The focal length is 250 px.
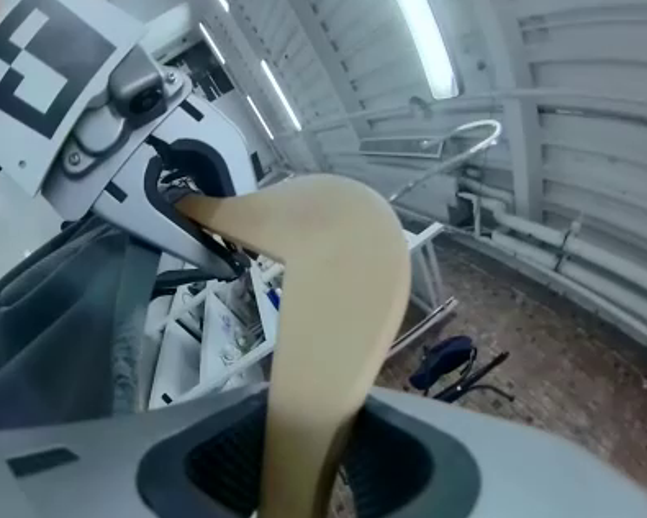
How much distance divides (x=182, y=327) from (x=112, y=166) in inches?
82.72

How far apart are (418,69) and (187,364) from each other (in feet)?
9.091

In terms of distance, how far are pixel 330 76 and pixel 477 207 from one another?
1.990 metres

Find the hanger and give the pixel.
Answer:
[323, 330]

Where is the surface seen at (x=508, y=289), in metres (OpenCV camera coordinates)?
(1.202, 0.198, 1.401)

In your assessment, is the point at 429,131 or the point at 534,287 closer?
the point at 534,287

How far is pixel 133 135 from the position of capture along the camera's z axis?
0.406 ft

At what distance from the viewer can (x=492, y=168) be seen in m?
1.569

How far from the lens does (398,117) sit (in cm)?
209.8

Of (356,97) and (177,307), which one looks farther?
(356,97)

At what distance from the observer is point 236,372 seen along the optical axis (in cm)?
105.8

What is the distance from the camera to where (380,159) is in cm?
237.3

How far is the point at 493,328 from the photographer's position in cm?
128.1

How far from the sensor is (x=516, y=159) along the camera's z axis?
3.760ft

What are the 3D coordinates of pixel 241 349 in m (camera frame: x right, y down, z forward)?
(-0.553, 0.620, 1.578)

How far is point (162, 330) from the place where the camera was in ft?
5.739

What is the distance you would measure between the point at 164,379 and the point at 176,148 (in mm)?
1650
